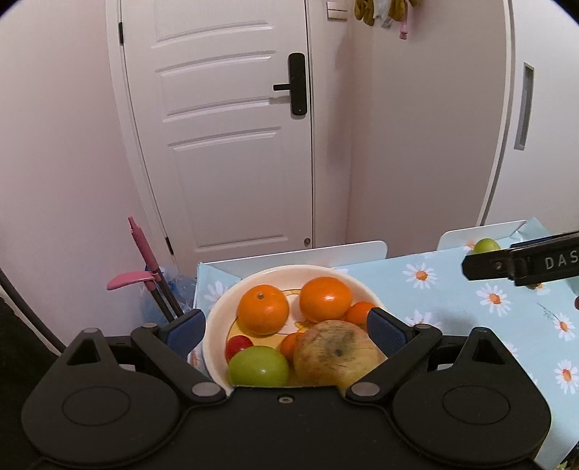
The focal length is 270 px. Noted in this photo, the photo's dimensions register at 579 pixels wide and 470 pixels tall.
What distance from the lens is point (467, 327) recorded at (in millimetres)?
287

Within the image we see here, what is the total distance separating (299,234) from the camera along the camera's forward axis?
143.0cm

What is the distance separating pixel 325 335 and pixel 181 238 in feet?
4.127

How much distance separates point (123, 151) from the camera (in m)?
0.960

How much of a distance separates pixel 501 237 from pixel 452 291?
0.232 m

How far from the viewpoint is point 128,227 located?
1.004 m

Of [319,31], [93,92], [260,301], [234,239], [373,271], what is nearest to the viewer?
[260,301]

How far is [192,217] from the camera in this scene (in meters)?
1.264

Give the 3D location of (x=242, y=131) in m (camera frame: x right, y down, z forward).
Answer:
(-0.184, -0.505, 1.062)

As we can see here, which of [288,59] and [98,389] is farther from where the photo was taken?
[288,59]

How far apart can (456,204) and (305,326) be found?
1.671 feet

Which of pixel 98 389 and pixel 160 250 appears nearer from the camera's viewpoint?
pixel 98 389

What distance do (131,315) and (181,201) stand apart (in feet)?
1.888

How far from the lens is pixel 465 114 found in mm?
445

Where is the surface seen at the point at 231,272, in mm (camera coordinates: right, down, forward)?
(-75, 30, 367)

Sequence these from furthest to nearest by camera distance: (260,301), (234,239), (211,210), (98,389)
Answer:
(234,239) > (211,210) > (260,301) > (98,389)

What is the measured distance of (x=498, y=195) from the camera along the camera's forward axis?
1.496 ft

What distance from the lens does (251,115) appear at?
1.024m

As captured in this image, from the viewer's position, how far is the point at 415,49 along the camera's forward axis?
523mm

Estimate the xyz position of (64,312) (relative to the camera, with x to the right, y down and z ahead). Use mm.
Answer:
(-593, 165, 529)

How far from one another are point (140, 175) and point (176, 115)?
0.322 m

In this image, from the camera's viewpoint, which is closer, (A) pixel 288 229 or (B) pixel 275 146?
(B) pixel 275 146

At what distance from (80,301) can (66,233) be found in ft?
0.661
